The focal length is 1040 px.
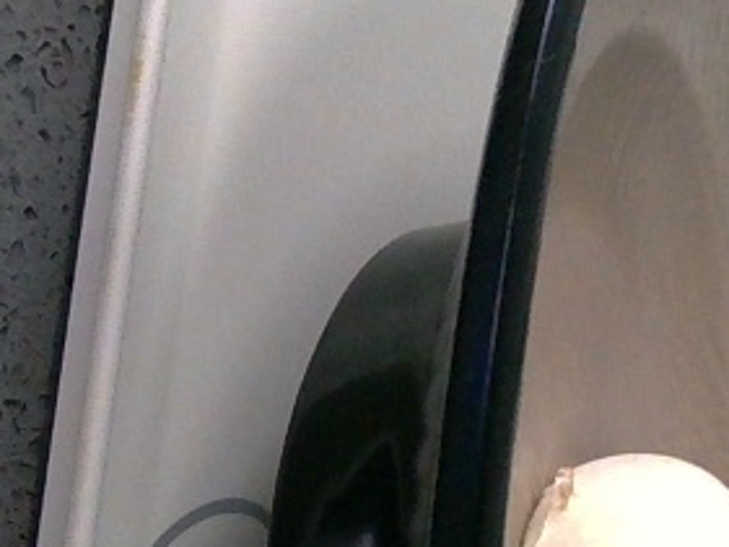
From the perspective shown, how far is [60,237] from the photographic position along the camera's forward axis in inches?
5.16

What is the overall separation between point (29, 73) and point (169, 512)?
0.062 meters

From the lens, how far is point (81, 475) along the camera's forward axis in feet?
0.403

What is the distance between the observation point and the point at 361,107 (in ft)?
0.609

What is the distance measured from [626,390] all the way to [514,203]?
0.396ft

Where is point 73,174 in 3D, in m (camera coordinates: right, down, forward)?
(-0.037, -0.012, 0.132)

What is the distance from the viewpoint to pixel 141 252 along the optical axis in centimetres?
13.5

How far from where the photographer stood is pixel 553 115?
8.1 cm

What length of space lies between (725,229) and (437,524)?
15.7cm

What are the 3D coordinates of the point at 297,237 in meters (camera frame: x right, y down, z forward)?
(-0.011, -0.006, 0.170)

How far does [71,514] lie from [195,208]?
0.047m

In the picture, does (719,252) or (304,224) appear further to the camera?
(719,252)

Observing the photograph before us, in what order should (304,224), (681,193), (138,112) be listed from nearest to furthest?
(138,112) → (304,224) → (681,193)

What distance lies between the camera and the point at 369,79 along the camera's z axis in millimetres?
188

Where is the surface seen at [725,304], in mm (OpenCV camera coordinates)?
(74, 7, 217)

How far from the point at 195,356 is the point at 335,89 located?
5.7 centimetres

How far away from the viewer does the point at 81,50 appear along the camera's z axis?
0.439 ft

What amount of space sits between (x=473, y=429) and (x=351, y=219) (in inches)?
4.49

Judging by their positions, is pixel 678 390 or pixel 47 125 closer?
pixel 47 125

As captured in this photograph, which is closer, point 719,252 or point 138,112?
point 138,112

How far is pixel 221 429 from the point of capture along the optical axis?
153 mm

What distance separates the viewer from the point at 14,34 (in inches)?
4.93

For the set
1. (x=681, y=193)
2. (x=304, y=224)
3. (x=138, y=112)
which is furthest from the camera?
(x=681, y=193)
